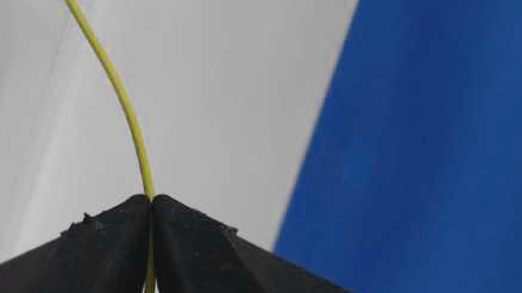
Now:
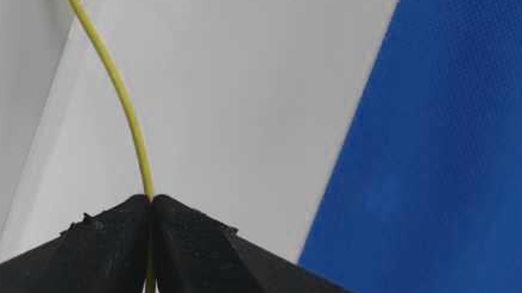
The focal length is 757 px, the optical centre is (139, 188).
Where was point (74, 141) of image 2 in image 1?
[76, 115]
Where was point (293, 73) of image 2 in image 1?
[272, 52]
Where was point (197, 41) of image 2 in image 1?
[186, 23]
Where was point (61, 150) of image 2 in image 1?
[64, 124]
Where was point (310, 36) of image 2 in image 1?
[287, 18]
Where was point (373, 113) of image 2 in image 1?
[346, 90]
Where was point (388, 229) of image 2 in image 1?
[363, 197]
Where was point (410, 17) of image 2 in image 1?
[376, 2]
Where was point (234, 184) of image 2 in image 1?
[222, 154]
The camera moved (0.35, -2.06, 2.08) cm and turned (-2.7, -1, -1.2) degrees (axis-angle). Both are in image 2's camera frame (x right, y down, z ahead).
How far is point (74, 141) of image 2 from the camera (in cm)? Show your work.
Match in image 1: (76, 115)
Lens distortion: small
Corrected for the turn = (76, 115) rotated by (2.7, 1, 1.2) degrees = (91, 78)
Parallax in y = 78 - 141 = -63 px
Pixels from centre = 78 - 188 = -110 px
Depth = (focal length × move down - pixels from centre × move ahead) / parallax = (757 × (-2.06) - (-110) × 2.08) / (-63) = (-1559.42 - (-228.8)) / (-63) = -1330.62 / (-63) = 21.1 cm
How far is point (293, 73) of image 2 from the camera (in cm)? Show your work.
Match in image 1: (272, 52)
Lens distortion: small
Corrected for the turn = (272, 52) rotated by (2.7, 1, 1.2) degrees = (290, 17)
Parallax in y = 17 - 73 = -56 px
Pixels from centre = 17 - 188 = -171 px
Depth = (focal length × move down - pixels from centre × move ahead) / parallax = (757 × (-2.06) - (-171) × 2.08) / (-56) = (-1559.42 - (-355.68)) / (-56) = -1203.74 / (-56) = 21.5 cm
